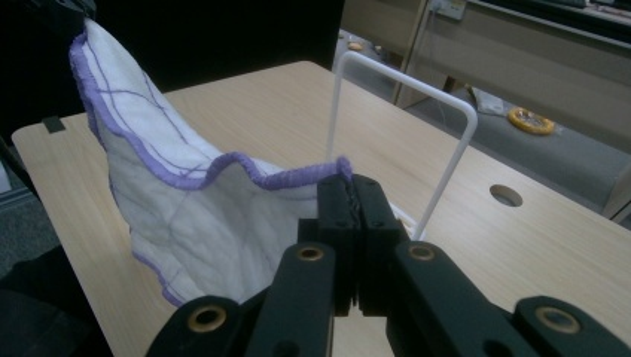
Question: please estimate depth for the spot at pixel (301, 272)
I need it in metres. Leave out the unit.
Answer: 0.063

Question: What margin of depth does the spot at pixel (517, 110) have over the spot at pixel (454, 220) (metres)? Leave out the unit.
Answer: 1.627

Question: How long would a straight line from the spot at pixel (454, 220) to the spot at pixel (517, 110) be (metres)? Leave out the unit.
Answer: 2.030

